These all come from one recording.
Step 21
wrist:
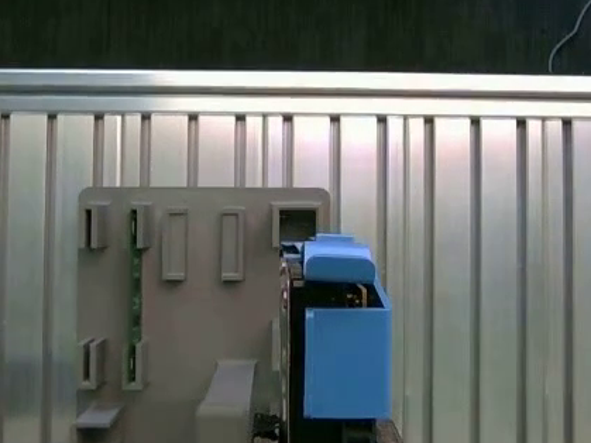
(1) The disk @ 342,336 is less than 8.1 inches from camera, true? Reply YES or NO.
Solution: YES
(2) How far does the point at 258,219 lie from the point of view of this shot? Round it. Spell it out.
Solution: Eighteen inches
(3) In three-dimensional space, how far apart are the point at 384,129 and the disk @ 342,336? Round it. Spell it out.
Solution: Fifteen inches
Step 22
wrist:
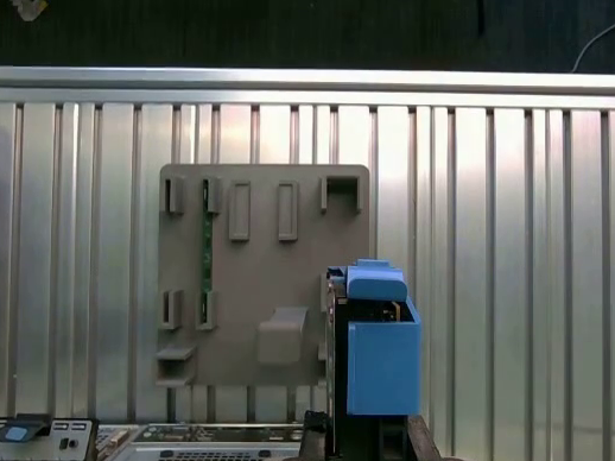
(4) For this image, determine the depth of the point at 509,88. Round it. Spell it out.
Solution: Eighteen inches
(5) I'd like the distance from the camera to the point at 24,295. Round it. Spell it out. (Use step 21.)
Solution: Eighteen inches
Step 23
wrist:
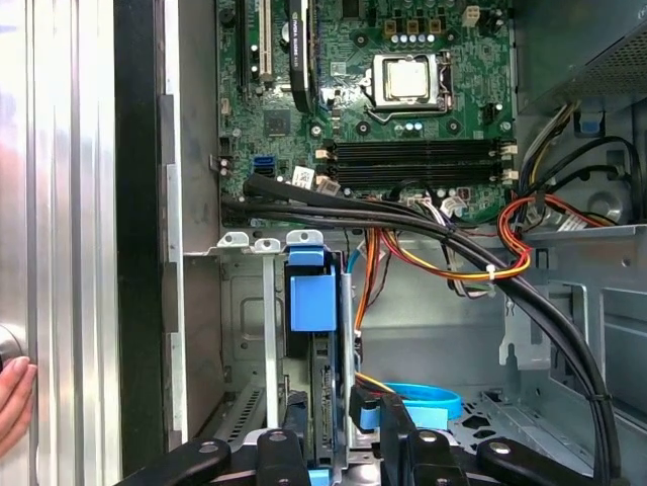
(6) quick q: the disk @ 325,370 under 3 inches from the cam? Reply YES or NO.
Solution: NO
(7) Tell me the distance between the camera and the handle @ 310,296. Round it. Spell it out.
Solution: Seven inches
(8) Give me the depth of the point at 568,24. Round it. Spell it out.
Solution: Eleven inches
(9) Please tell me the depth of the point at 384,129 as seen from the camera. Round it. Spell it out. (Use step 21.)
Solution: Nineteen inches
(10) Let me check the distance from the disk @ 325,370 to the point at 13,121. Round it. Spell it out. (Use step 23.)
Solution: Fourteen inches
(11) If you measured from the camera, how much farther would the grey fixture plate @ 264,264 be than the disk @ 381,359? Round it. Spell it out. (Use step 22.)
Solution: Thirteen inches
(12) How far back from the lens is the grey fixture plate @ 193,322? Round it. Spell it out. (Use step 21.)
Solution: Eighteen inches
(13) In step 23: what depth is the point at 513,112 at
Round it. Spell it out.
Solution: Thirteen inches
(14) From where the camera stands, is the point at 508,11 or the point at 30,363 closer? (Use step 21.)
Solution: The point at 30,363
